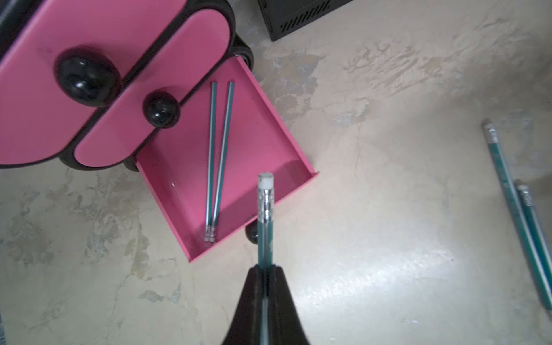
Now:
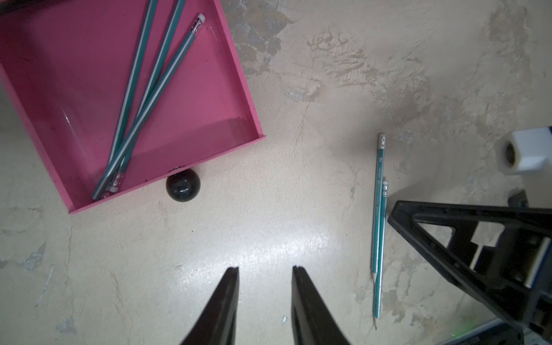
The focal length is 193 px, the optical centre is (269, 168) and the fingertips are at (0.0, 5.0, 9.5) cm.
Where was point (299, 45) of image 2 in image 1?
[335, 74]
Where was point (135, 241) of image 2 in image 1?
[233, 278]
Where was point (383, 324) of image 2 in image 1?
out of view
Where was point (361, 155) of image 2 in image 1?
[446, 159]
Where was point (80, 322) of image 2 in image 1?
[207, 344]
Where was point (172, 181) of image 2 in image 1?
[249, 229]
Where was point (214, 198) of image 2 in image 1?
[287, 235]
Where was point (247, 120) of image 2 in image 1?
[299, 160]
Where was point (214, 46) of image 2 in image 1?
[259, 109]
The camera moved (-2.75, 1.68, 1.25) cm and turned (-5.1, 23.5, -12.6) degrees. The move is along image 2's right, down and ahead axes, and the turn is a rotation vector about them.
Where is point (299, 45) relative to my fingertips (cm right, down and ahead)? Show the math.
Match in image 1: (335, 74)
Lens distortion: small
With the camera's turn undone = (335, 74) rotated by (5.1, -23.5, 12.6) degrees = (275, 67)
Shift in x = 275 - 299 = -24 px
Pixels from centre = 275 - 269 = 6 px
Depth = (focal length * move right - pixels from centre * move ahead) / shift = (193 * (-2.75) - 6 * 1.25) / (-24) = (-530.75 - 7.5) / (-24) = -538.25 / (-24) = 22.4 cm
Right of the camera ~ 3.5 cm
Down from the camera ~ -13.4 cm
From the fingertips = (right, down, depth) - fingertips = (3.5, -13.4, 22.4) - (0.0, 5.0, 9.5) = (3.5, -18.4, 12.9) cm
Between the fingers? no
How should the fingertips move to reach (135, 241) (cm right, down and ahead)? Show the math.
Match in image 1: (233, 278)
Lens distortion: small, but non-square pixels can throw off triangulation
Depth ~ 19.8 cm
Right of the camera ~ -13.7 cm
Down from the camera ~ 7.0 cm
From the fingertips = (right, down, depth) - fingertips = (-13.7, 7.0, 19.8) - (0.0, 5.0, 9.5) = (-13.7, 2.0, 10.3) cm
Between the fingers? no
